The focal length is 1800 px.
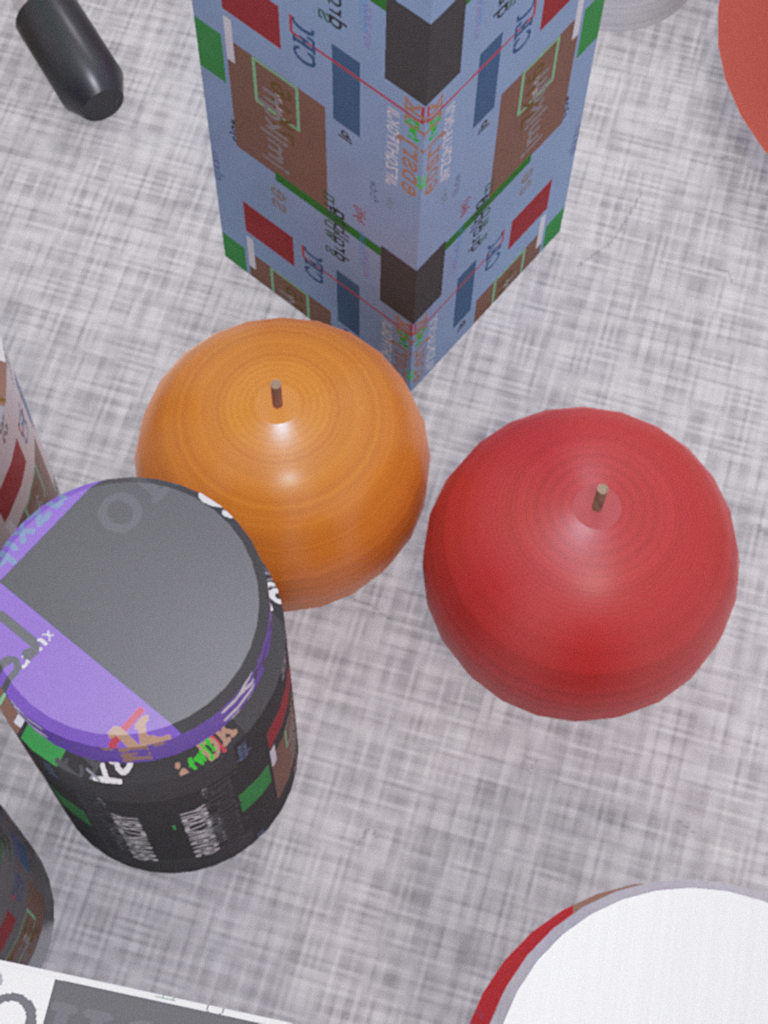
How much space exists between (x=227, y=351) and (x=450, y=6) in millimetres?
111

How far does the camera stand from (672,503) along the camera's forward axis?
410 mm

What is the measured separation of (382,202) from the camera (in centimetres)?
41.9

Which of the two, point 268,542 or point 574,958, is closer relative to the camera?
point 574,958

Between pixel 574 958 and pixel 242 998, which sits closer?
pixel 574 958

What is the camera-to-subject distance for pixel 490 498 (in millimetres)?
413

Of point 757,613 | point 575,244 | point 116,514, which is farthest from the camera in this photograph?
point 575,244

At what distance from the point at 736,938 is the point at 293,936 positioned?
158 mm

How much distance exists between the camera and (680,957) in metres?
0.304

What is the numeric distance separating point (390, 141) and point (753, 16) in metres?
0.182

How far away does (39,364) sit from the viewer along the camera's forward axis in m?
0.497

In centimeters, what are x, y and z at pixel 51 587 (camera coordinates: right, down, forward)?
(-6.5, 1.5, 35.2)

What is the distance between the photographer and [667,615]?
1.333ft

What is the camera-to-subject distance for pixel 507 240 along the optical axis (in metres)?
0.479

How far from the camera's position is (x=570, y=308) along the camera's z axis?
1.660 feet

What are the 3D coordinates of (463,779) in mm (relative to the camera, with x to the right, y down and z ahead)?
(20, 67, 453)

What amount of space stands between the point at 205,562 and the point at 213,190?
19.5 centimetres
